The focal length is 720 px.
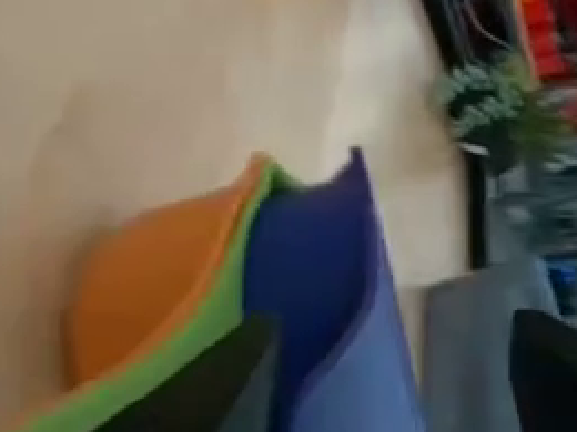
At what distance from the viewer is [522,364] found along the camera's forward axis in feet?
0.322

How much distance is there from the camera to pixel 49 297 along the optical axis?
7.17 inches

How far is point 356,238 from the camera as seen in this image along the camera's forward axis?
15.5cm

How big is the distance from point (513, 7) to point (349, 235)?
135.65 inches

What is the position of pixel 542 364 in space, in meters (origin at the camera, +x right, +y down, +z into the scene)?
(0.033, 0.019, 0.091)

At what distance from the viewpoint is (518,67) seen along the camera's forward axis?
699 millimetres

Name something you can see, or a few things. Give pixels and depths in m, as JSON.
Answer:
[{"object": "green cup", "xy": [205, 320], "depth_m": 0.148}]

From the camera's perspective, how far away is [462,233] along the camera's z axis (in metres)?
0.664

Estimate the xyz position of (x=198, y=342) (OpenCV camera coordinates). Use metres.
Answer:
(-0.018, 0.025, 0.144)

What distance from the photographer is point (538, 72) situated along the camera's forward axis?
3451 millimetres

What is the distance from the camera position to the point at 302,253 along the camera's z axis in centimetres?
15.9

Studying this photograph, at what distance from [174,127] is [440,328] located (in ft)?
0.953

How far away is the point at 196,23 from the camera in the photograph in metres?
0.279

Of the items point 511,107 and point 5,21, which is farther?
point 511,107

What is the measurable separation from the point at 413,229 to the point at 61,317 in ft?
1.188

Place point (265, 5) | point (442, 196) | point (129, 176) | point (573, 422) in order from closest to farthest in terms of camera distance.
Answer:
point (573, 422) < point (129, 176) < point (265, 5) < point (442, 196)

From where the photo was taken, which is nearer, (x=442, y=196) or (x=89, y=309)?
(x=89, y=309)

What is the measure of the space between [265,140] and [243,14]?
0.057 meters
